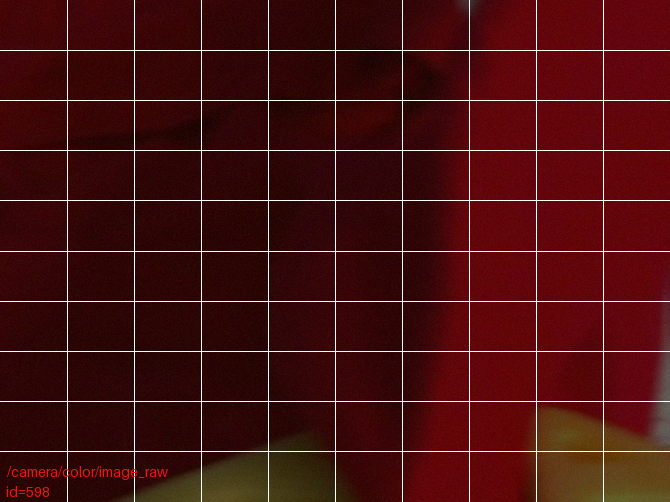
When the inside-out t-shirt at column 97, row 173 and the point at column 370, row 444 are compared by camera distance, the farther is the inside-out t-shirt at column 97, row 173.
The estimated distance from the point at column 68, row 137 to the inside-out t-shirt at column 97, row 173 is 2.9 centimetres.
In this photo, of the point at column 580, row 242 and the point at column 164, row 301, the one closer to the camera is the point at column 580, row 242.
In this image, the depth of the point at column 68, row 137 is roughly 31.1 centimetres.
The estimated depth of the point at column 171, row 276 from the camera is 27.0 centimetres.
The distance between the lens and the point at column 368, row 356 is 7.3 centimetres.
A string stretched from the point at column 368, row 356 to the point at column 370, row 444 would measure 0.7 centimetres.
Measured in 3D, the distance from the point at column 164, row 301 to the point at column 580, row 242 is 20.5 centimetres.
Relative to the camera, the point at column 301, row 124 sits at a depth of 31.3 centimetres.
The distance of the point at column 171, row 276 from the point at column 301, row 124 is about 8.0 centimetres.
